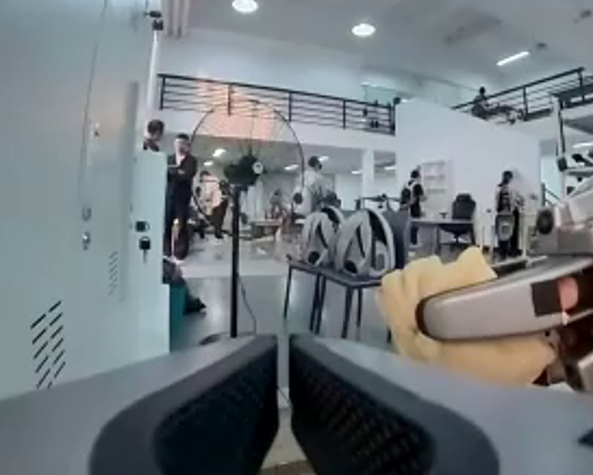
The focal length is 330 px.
From where this photo was taken, how far away is pixel (x=496, y=332)?
(A) 165 mm (B) 309 mm
Answer: (A) 165 mm
distance from camera to pixel (x=342, y=393)?
(A) 131 mm (B) 87 mm
Answer: (B) 87 mm
Could you estimate how far pixel (x=448, y=328) is from the camera?
(A) 174 mm (B) 119 mm (C) 370 mm (D) 254 mm
Answer: (A) 174 mm
quick check: pixel (x=231, y=352) or pixel (x=111, y=172) closer to cam?
(A) pixel (x=111, y=172) (B) pixel (x=231, y=352)
Answer: (B) pixel (x=231, y=352)
Is pixel (x=509, y=374) out past 300 mm from the camera?
(A) Yes (B) No
Answer: (B) No
Estimate depth: pixel (x=135, y=3).
(A) 792 mm (B) 430 mm
Answer: (B) 430 mm
what's the real distance pixel (x=135, y=3) to pixel (x=496, y=332)
(A) 1041 mm (B) 643 mm
Answer: (B) 643 mm
